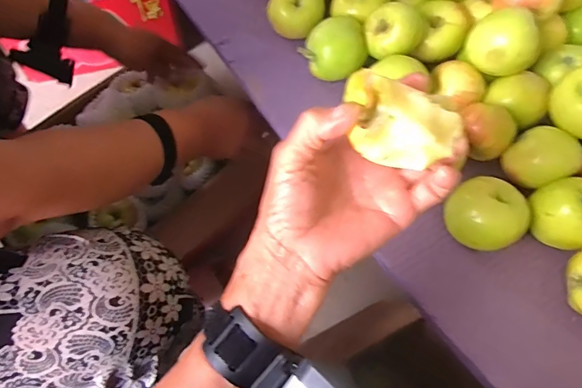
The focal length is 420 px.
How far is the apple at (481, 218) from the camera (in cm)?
38.8
